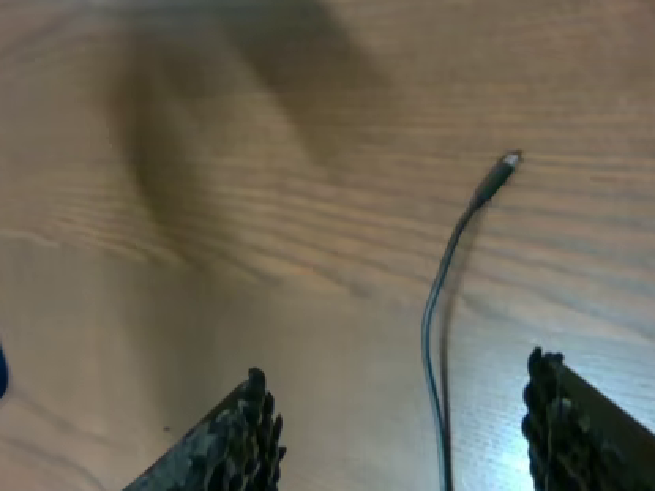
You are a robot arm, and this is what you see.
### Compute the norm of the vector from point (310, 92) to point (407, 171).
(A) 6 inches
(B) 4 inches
(B) 4 inches

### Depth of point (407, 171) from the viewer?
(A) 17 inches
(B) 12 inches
(B) 12 inches

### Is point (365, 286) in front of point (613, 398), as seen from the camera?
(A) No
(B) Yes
(A) No

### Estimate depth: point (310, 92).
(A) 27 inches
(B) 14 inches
(B) 14 inches

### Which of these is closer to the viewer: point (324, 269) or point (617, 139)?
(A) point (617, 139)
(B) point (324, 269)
(A) point (617, 139)

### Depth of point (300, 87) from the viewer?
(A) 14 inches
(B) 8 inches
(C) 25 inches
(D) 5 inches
(A) 14 inches

